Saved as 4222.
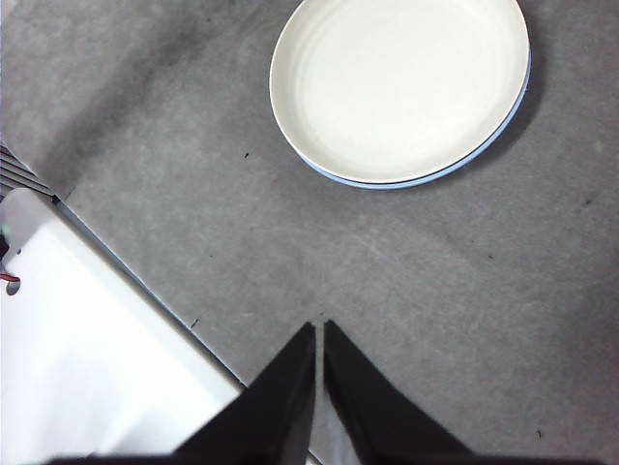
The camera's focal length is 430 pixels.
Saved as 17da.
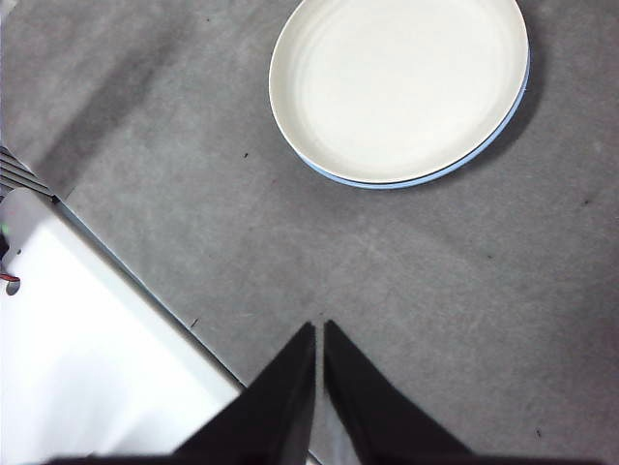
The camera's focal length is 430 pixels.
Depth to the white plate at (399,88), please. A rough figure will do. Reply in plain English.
Approximately 37 cm.
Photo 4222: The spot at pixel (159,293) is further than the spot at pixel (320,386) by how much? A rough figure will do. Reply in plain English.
7 cm farther.
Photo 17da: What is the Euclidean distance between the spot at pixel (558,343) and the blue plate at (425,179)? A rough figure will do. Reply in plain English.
Best guess: 14 cm.
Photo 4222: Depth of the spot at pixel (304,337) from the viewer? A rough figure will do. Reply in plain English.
It's about 11 cm away.
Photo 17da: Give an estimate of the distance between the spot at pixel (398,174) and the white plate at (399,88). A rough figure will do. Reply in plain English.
About 8 cm, straight-line.
